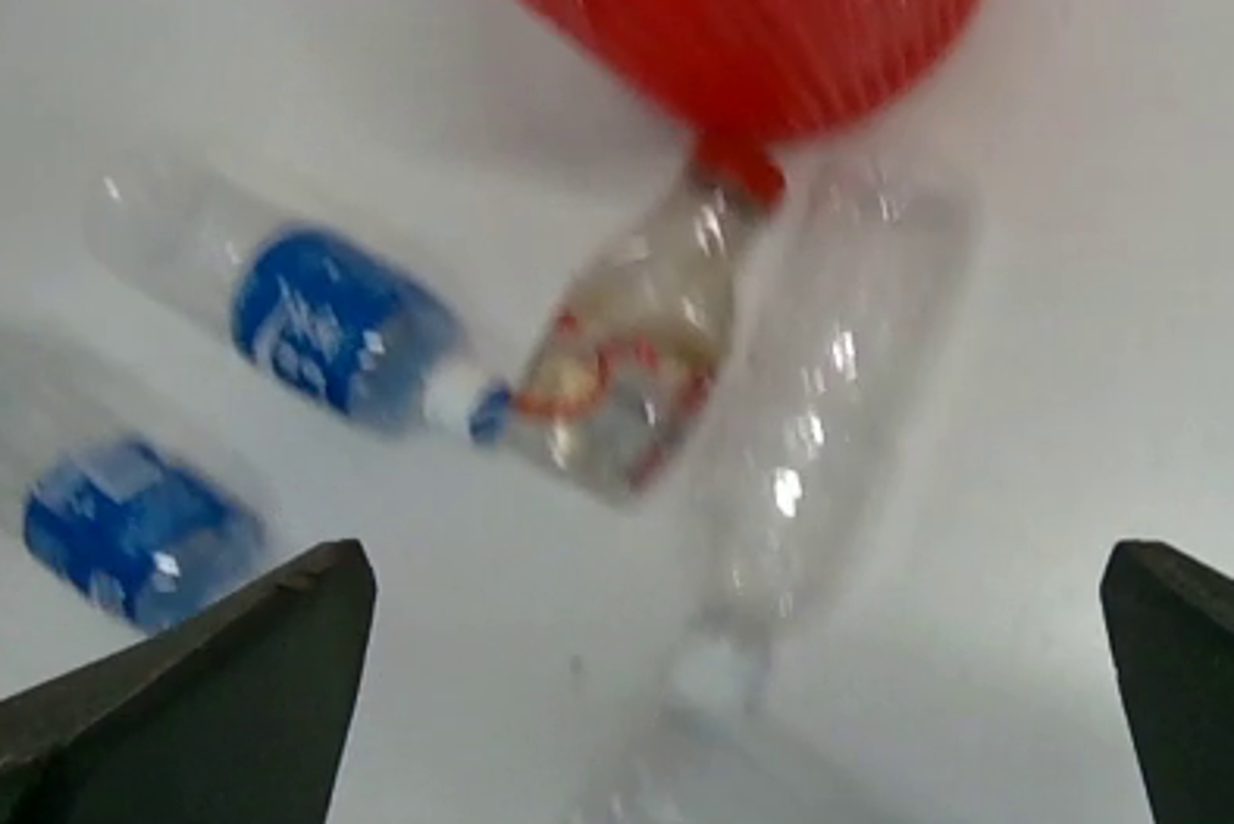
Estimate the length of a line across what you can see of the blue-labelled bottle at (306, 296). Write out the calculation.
True span: about 6.1 cm
Edges: (263, 370), (341, 237)
Span in the image = sqrt((341 - 263)^2 + (370 - 237)^2) = 154 px
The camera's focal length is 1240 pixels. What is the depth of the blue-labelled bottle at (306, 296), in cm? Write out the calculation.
Depth = focal length * true span / span in the image = 1240 * 6.1 / 154 = 49.1 cm
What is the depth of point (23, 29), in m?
0.639
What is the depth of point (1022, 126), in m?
0.483
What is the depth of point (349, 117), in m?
0.569
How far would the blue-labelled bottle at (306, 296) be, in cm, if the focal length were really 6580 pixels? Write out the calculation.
Depth = focal length * true span / span in the image = 6580 * 6.1 / 154 = 260.6 cm
